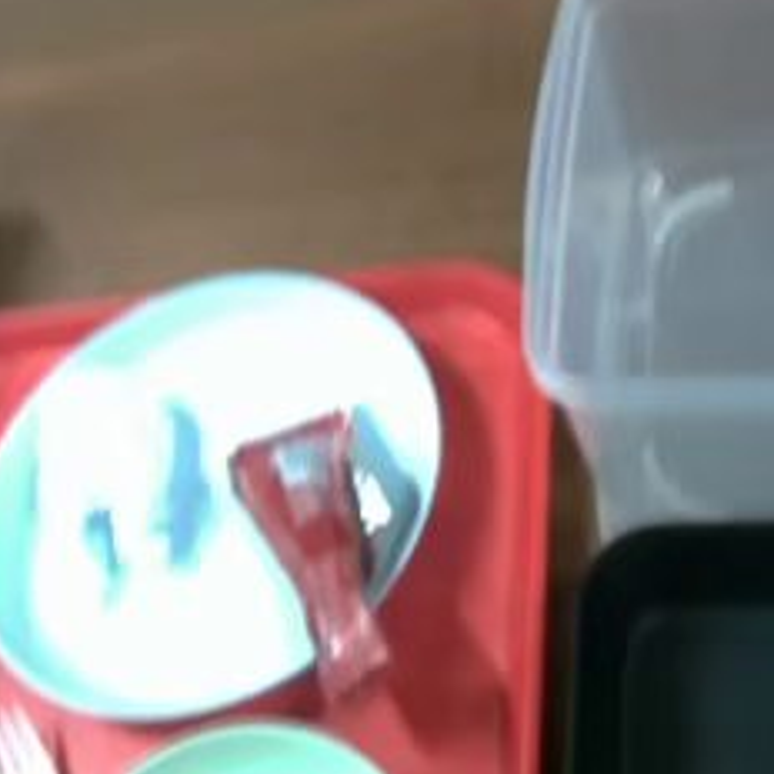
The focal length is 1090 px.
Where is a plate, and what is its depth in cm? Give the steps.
Position in the image: (261, 351)
Endpoints: (14, 670), (396, 321)
Apparent size = √((396 − 14)² + (670 − 321)²) = 517 px
Real size ≈ 18.6 cm
Depth = focal length × real size / apparent size = 1090 × 18.6 / 517 = 39.2 cm
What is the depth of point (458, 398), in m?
0.409
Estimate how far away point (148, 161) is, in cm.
52.5
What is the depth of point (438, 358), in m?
0.420
